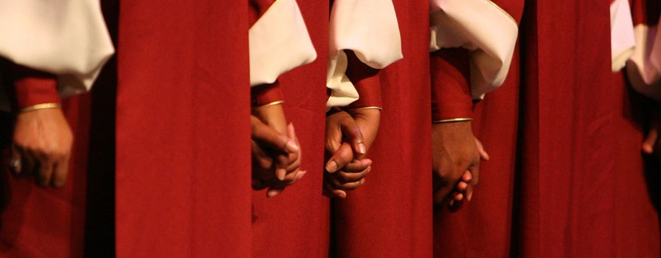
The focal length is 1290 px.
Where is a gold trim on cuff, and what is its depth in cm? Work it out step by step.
Position in the image: (452, 120)
Endpoints: (432, 122), (472, 119)
Size in pixels = sqrt((472 - 432)**2 + (122 - 119)**2) = 40 px
True size ~ 7.0 cm
Distance = focal length * true size / size in pixels = 1290 * 7.0 / 40 = 225.8 cm
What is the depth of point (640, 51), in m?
2.606
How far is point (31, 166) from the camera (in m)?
1.584
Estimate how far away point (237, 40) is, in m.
1.713
